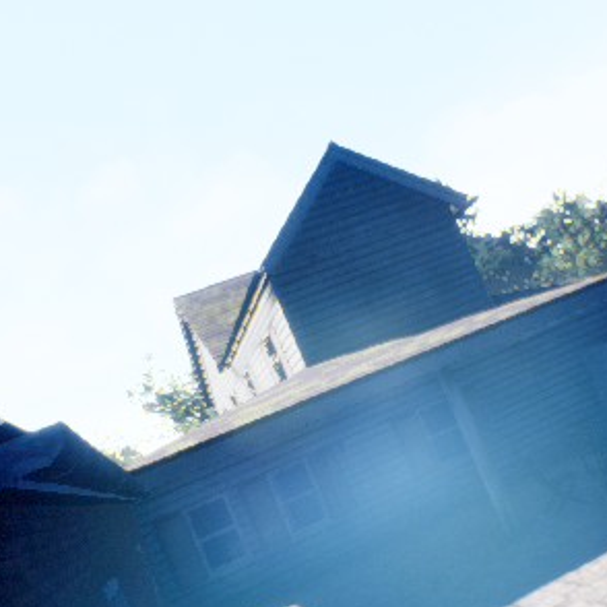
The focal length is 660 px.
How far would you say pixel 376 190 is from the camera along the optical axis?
17392 millimetres

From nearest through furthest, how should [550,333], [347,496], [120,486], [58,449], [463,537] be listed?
[58,449] → [120,486] → [463,537] → [347,496] → [550,333]

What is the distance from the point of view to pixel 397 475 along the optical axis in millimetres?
15340

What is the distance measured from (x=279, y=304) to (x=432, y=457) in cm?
522

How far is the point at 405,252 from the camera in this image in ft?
56.0

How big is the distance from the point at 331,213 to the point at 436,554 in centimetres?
882

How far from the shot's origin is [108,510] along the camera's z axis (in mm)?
7586

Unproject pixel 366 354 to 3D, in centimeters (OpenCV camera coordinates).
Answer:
(132, 107, 1376)

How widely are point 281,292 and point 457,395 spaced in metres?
6.15

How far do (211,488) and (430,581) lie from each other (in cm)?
605

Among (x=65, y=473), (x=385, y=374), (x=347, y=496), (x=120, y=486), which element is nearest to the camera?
(x=65, y=473)

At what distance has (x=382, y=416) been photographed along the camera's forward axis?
15702 millimetres

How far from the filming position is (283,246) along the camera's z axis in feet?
52.1

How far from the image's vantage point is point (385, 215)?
17.2 meters

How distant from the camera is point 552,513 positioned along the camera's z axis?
11095mm

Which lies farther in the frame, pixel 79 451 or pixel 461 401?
pixel 461 401

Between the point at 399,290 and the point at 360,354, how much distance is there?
3.09 m

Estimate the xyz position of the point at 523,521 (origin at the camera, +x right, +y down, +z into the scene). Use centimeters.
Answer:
(398, 391, 1135)

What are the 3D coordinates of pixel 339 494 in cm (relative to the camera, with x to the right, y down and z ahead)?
(85, 444, 1490)

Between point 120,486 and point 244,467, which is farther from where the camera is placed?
point 244,467

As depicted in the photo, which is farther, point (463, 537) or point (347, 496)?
point (347, 496)

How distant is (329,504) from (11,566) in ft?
41.7

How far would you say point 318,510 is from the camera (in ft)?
49.4
